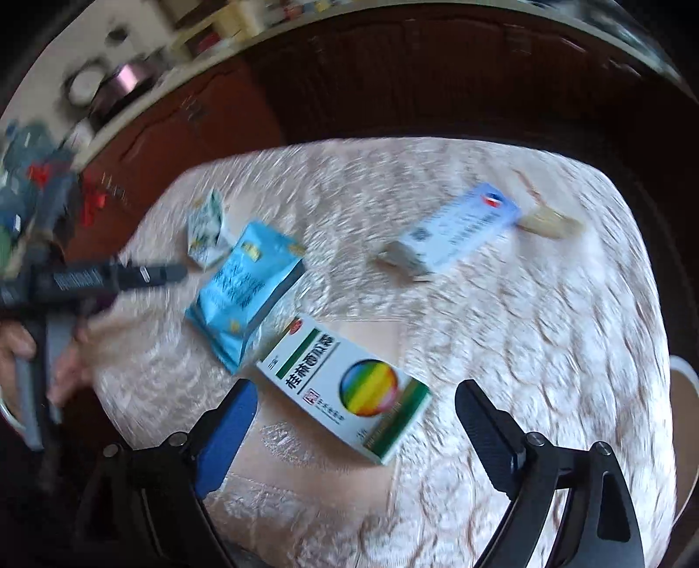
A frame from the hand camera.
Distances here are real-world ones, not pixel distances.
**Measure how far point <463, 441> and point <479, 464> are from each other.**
1.9 centimeters

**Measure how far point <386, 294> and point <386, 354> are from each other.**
5.2 centimeters

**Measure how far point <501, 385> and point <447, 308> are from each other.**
7.1 centimeters

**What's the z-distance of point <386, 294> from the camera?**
21.9 centimeters

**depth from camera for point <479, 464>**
13.2 centimeters

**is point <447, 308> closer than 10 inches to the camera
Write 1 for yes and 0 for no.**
1

